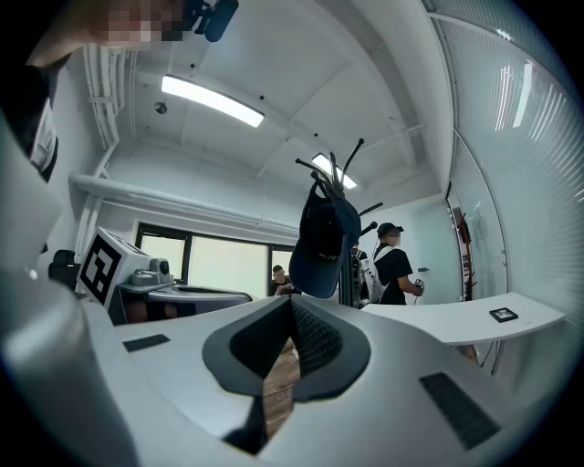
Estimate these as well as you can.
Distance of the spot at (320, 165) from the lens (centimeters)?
213.1 cm or so.
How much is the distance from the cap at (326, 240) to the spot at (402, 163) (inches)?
It comes to 143.1 in.
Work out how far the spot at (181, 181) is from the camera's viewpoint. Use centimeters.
Looks like 194.8 cm.
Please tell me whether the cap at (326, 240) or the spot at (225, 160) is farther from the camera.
Farther: the spot at (225, 160)
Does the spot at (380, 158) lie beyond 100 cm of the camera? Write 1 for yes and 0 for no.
1
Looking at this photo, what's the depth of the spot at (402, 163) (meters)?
The spot at (402, 163) sits about 2.518 m away.
